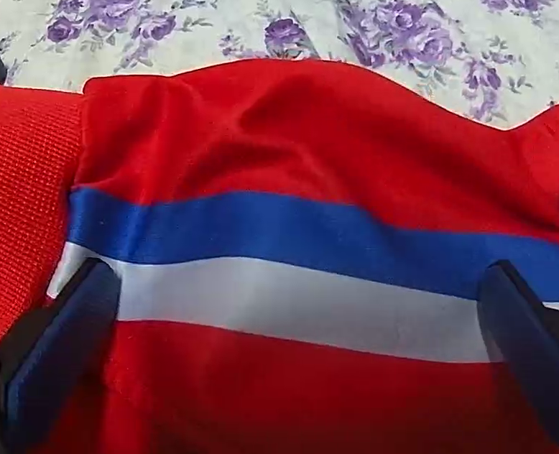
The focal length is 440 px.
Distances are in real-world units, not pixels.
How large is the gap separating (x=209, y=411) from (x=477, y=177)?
89 millimetres

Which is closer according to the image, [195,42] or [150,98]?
[150,98]

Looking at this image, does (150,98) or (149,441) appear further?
(150,98)

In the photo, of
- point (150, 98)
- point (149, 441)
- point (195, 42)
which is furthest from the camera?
point (195, 42)

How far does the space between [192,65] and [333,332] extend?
114 millimetres

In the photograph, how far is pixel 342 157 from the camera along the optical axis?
4.21 inches

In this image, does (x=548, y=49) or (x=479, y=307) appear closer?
(x=479, y=307)

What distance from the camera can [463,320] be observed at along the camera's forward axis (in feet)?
0.324

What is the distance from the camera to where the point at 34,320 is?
0.080m

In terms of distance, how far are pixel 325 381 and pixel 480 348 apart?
1.51 inches

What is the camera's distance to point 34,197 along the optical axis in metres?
0.099

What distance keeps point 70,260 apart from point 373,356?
0.074m

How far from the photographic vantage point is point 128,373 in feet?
0.297

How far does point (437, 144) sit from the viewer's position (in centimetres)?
10.9

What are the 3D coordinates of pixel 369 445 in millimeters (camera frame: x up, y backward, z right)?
(-48, -86, 18)

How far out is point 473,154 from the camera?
11.0 cm

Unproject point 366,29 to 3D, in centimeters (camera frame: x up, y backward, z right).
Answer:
(8.9, -18.3, 4.0)

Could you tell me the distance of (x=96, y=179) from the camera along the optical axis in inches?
4.06

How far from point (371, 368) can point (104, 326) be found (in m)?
0.060

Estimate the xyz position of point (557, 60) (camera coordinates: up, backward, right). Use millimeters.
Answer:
(77, -176, 139)

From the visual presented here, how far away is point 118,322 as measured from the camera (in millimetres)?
97

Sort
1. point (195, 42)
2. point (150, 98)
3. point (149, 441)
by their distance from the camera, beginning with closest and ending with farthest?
point (149, 441) → point (150, 98) → point (195, 42)

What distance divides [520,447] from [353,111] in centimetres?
9.3
